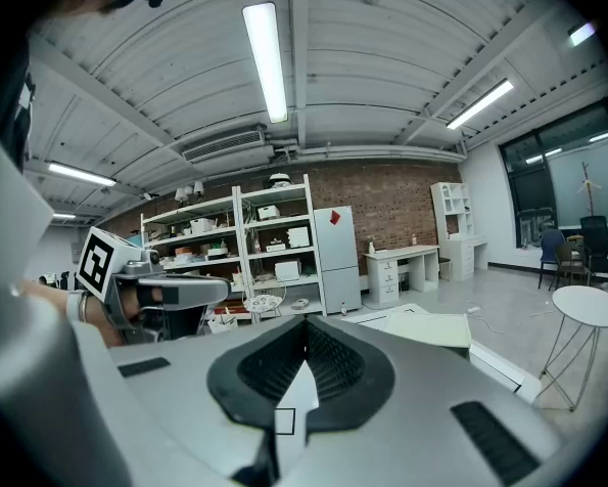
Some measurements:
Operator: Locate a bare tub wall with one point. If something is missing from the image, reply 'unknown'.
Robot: unknown
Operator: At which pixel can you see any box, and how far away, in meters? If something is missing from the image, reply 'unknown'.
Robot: (426,329), 0.32 m
